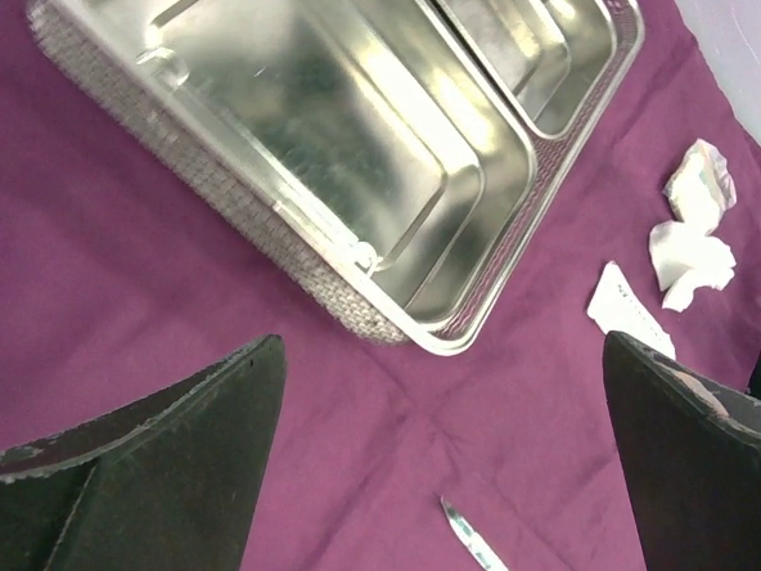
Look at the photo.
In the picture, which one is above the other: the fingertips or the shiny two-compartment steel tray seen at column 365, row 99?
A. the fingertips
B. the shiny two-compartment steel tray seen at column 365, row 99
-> B.
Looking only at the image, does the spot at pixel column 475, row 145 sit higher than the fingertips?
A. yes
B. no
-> A.
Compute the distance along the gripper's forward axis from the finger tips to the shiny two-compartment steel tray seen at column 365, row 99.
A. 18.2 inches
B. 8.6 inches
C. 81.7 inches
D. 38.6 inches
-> B.
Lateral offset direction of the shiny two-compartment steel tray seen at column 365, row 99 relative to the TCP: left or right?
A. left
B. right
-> A.
